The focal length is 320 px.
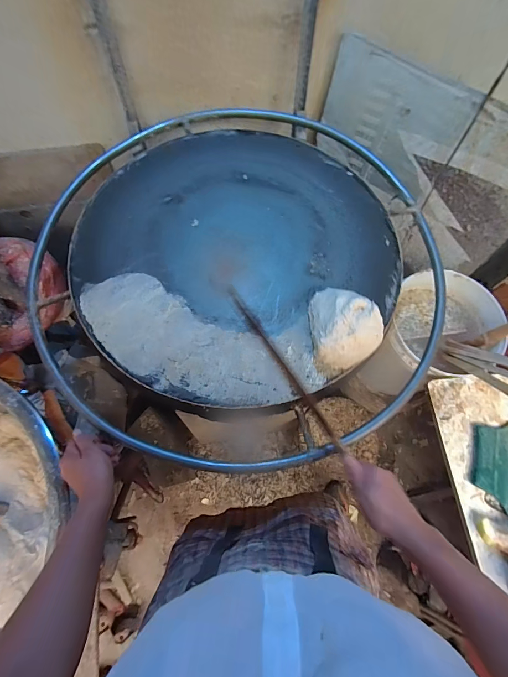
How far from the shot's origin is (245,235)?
648 mm

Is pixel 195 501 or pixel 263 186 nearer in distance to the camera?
pixel 263 186

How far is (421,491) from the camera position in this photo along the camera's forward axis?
127.1cm

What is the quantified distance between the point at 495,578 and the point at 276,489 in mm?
778

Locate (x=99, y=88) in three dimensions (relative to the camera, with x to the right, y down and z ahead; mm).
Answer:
(-389, -630, 814)

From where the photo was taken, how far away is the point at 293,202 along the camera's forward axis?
681 mm

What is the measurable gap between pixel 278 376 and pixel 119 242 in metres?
0.396

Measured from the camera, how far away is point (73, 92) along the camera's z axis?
2.714 feet

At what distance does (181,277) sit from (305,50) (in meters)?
0.623

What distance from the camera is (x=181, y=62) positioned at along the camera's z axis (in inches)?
30.74

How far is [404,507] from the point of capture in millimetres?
408

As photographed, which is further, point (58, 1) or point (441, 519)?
point (441, 519)

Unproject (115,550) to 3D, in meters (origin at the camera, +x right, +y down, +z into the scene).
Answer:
(-0.358, 0.548, 0.836)

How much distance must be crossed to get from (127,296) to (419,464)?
4.152ft

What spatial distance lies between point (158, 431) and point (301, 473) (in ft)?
1.902

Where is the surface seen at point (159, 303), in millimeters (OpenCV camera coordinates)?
(-170, -63, 584)

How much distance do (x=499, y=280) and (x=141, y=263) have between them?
1.143m

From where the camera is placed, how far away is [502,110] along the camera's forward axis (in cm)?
67.8

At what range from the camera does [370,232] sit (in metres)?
0.660

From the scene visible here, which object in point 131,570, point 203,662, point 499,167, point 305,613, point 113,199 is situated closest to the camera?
point 203,662

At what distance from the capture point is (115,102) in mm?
838

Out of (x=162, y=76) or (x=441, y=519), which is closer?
(x=162, y=76)

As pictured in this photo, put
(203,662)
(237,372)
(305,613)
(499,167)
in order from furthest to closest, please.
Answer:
(499,167) → (237,372) → (305,613) → (203,662)
